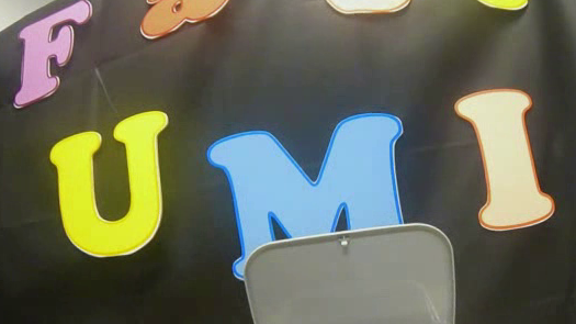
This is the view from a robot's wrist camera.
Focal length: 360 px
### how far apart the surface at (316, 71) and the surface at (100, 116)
46.3cm

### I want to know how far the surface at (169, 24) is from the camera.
70.7cm

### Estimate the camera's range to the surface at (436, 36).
61.3cm

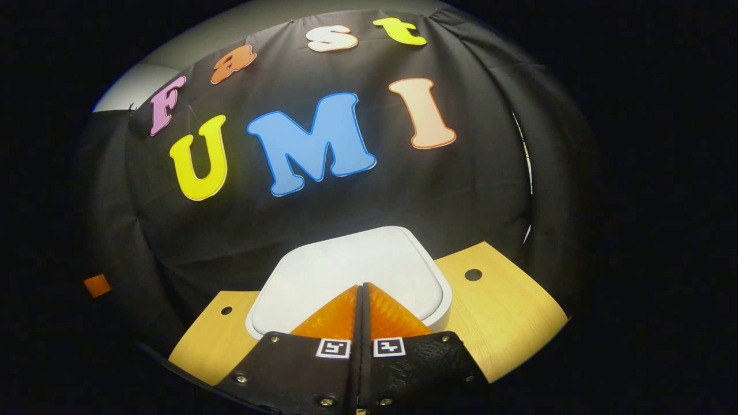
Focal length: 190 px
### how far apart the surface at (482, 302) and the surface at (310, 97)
81.2cm

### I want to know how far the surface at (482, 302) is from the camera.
35.3cm

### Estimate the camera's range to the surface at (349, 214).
56.6cm

